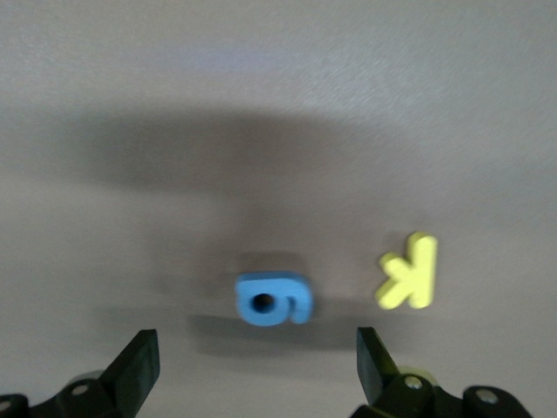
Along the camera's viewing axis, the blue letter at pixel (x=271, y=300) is 153 mm out.
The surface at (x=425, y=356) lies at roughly 160 mm from the camera.
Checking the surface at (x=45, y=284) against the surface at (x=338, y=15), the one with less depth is the surface at (x=338, y=15).
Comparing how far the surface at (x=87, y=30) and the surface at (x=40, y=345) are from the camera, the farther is the surface at (x=40, y=345).
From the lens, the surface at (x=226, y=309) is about 156 mm away.
